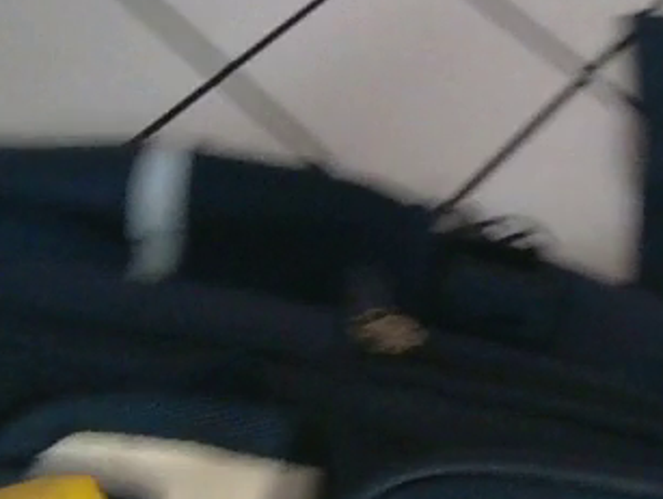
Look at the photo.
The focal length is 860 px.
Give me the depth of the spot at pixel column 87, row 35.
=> 34.5 centimeters
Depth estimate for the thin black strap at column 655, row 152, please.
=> 31.1 centimeters
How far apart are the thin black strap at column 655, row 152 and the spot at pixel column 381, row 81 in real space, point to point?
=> 10.9 centimeters
